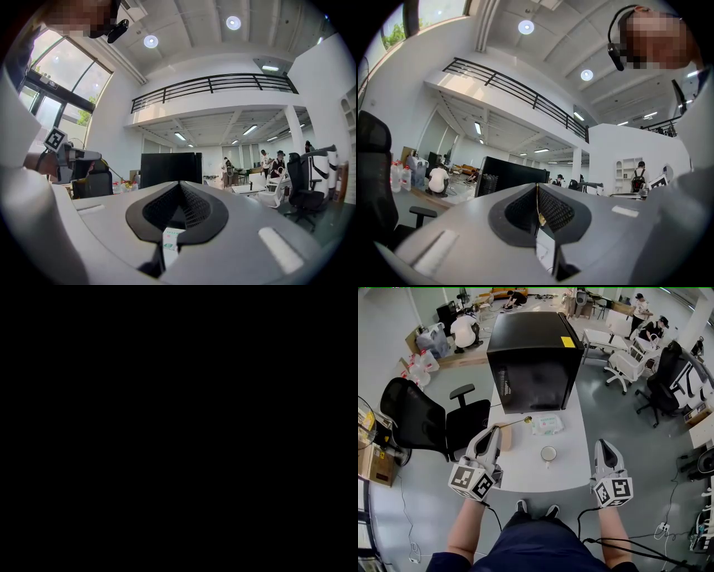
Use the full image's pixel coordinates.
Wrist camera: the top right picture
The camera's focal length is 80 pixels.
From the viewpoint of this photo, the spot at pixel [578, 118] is 20.4 ft away.
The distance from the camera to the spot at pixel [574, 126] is 12.4 ft.
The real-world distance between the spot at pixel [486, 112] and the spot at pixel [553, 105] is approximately 7.8 ft.
